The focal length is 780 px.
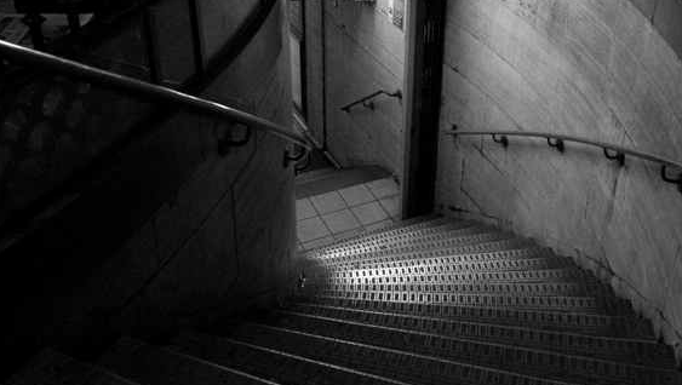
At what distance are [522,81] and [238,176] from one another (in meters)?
4.09

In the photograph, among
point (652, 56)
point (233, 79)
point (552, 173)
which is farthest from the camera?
point (552, 173)

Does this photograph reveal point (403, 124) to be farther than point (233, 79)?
Yes

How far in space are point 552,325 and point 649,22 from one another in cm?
202

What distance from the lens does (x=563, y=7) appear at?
6.31 m

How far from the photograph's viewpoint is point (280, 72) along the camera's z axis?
15.1ft

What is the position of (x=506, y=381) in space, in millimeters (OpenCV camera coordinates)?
(787, 897, 3726)

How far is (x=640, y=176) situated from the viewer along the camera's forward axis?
504cm

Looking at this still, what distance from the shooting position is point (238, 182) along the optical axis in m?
4.10

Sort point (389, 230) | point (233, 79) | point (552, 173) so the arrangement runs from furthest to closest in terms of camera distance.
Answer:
point (389, 230) > point (552, 173) > point (233, 79)

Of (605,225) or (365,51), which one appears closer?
(605,225)

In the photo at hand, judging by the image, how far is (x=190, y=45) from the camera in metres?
3.39

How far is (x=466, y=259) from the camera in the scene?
681 centimetres

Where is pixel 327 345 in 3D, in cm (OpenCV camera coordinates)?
(-6, 79, 417)

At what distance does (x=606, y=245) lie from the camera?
5864 millimetres

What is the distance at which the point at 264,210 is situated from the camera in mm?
4617

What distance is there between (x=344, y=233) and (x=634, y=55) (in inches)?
216

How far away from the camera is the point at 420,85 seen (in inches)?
359

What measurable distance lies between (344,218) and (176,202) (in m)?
6.85

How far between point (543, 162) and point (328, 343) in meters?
3.63

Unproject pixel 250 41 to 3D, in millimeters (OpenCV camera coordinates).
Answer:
(-445, -746, 3907)

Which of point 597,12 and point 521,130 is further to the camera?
point 521,130

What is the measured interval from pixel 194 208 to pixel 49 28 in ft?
3.28
